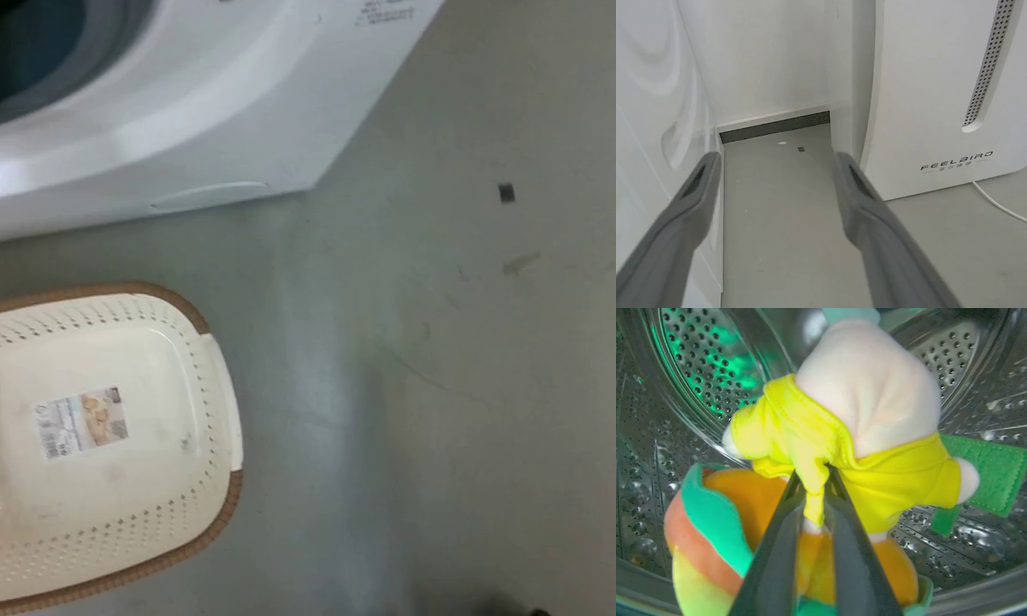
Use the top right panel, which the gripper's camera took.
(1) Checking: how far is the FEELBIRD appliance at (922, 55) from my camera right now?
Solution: 408 mm.
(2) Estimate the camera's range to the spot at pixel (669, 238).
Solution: 67 mm.
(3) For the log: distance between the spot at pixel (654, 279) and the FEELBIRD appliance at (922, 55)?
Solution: 423 mm.
